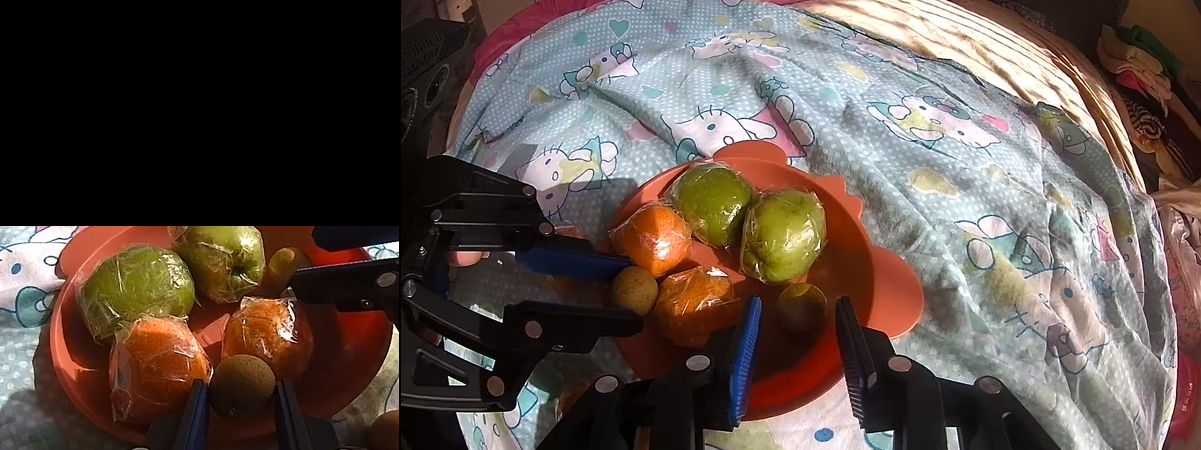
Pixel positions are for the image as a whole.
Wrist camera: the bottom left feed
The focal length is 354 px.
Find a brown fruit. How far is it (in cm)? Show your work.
Pixel: (243, 385)
Edge pixels: (210, 387), (274, 387)
Apparent size = 274 - 210 = 64 px
Real size ~ 2.2 cm
Distance from the camera = focal length * real size / apparent size = 354 * 2.2 / 64 = 12.2 cm
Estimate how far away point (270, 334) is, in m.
0.13
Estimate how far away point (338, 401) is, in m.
0.13
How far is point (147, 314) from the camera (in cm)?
14.0
